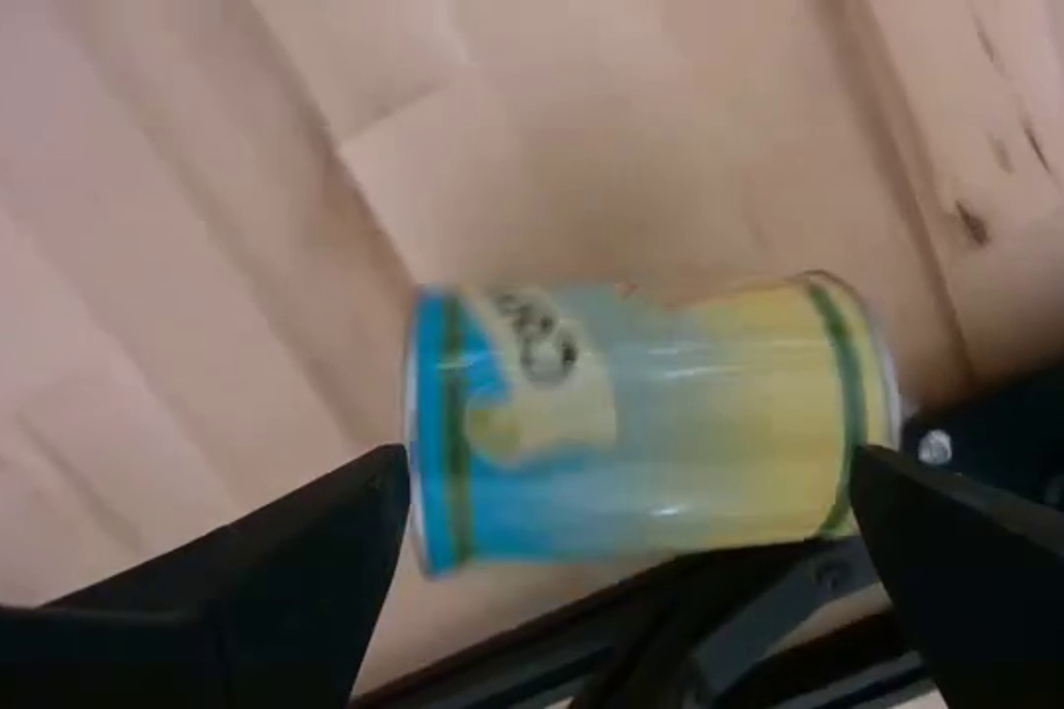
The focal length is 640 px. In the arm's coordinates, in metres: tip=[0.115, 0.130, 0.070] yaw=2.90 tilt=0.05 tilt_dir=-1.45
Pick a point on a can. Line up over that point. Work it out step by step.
Can: pixel (637, 420)
Where the gripper would land: (636, 451)
Offset right in the image ≈ 0.001 m
Offset up in the image ≈ 0.005 m
Image right, in the arm's axes = (cos(yaw), sin(yaw)) = (cos(2.90), sin(2.90)) = (-0.971, 0.239)
Image up, in the arm's axes = (-sin(yaw), cos(yaw)) = (-0.239, -0.971)
Move = offset right * image right + offset up * image up = 0.001 * (-0.971, 0.239) + 0.005 * (-0.239, -0.971) = (-0.002, -0.005) m
Goal = tip + move = (0.115, 0.130) + (-0.002, -0.005) = (0.113, 0.125) m
Length of the move = sqrt((-0.002)^2 + (-0.005)^2) = 0.005 m
Lined up already (within 0.02 m)? 0.005 < 0.02, so yes
